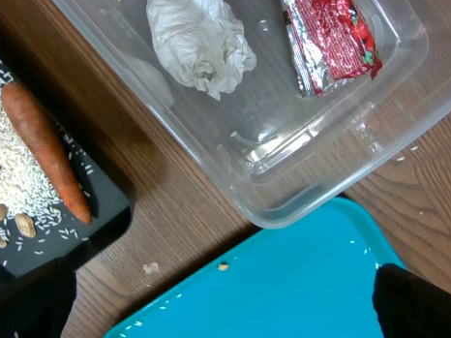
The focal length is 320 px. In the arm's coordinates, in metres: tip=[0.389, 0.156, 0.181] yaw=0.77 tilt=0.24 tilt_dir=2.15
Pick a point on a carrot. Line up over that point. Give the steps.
Carrot: pixel (23, 108)
Going straight down, the gripper lands at: (217, 187)
Gap right in the picture ~ -0.143 m
Gap up in the picture ~ 0.042 m
Picture right, in the arm's axes = (cos(yaw), sin(yaw)) = (cos(0.77), sin(0.77)) = (0.718, 0.696)
Picture up, in the arm's axes = (-sin(yaw), cos(yaw)) = (-0.696, 0.718)
Move = gap right * picture right + gap up * picture up = -0.143 * (0.718, 0.696) + 0.042 * (-0.696, 0.718) = (-0.132, -0.069) m
Target = tip + move = (0.389, 0.156) + (-0.132, -0.069) = (0.257, 0.087) m
Length of the move = sqrt((-0.132)**2 + (-0.069)**2) = 0.149 m
Lined up before moving (within 0.02 m)? 0.149 >= 0.02, so no
